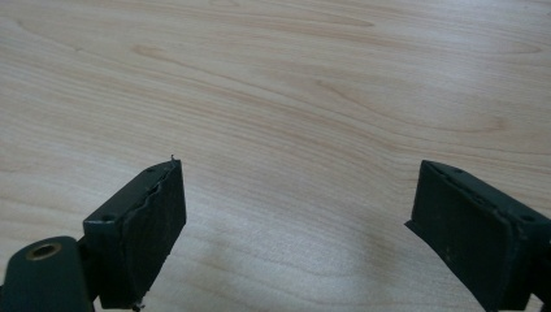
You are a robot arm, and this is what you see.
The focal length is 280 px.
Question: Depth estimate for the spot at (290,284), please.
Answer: 11.2 centimeters

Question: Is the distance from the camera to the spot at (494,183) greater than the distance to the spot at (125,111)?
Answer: no

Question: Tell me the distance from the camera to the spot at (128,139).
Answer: 14.5 centimeters

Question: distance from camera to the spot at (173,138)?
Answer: 14.5 centimeters

